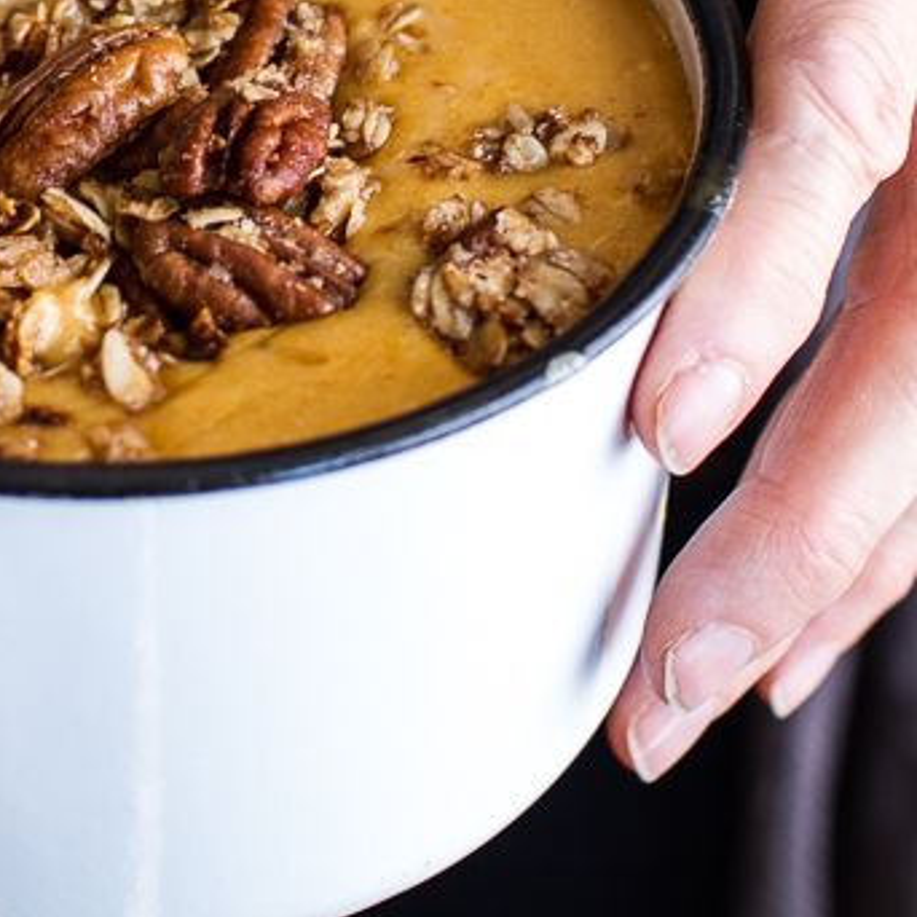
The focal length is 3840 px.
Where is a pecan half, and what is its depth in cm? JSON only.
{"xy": [242, 272], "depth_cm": 43.6}
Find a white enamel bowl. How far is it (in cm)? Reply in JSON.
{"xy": [97, 596], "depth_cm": 40.4}
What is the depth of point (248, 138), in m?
0.454
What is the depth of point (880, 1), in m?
0.467
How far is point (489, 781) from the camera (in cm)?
44.0
